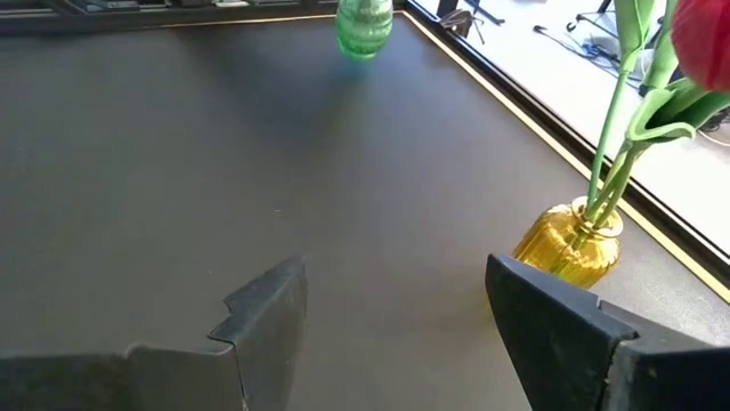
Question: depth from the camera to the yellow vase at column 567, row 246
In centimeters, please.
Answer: 26.3

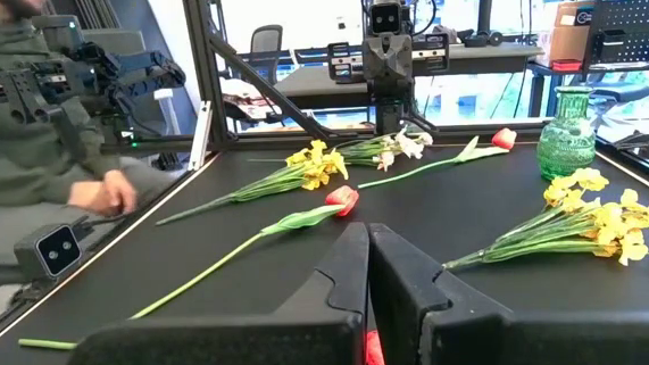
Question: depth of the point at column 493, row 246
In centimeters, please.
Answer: 37.2

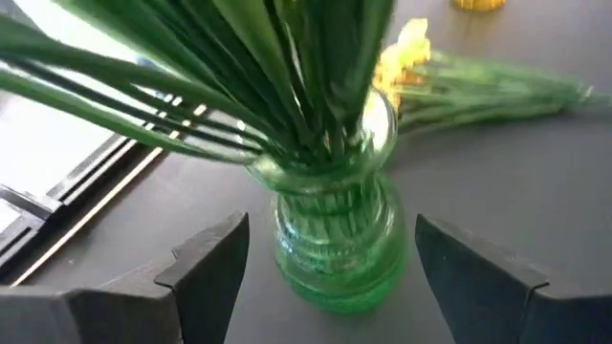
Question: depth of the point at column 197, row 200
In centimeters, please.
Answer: 26.0

